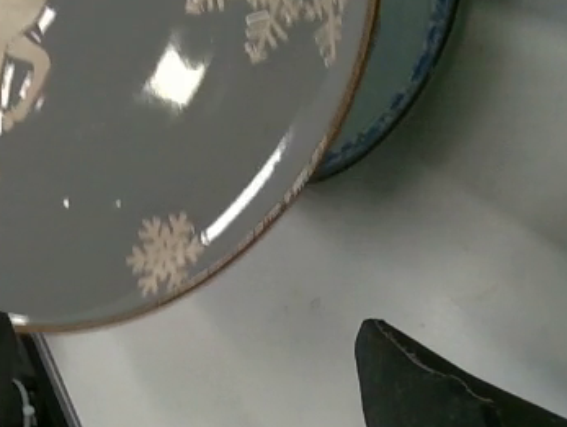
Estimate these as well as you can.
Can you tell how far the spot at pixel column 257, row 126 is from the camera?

17.4 centimeters.

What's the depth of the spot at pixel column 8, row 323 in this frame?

14.0 centimeters.

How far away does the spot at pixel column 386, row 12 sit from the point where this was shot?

29.3 centimeters.

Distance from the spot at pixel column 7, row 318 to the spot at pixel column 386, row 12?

21.8 centimeters.

